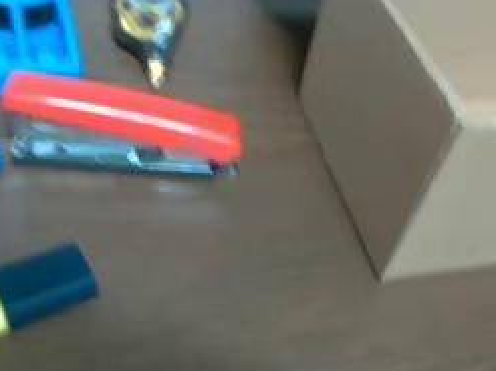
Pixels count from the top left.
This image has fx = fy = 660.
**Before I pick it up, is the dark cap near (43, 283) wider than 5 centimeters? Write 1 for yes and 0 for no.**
0

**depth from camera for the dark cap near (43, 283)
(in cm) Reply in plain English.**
It's roughly 24.2 centimeters from the lens.

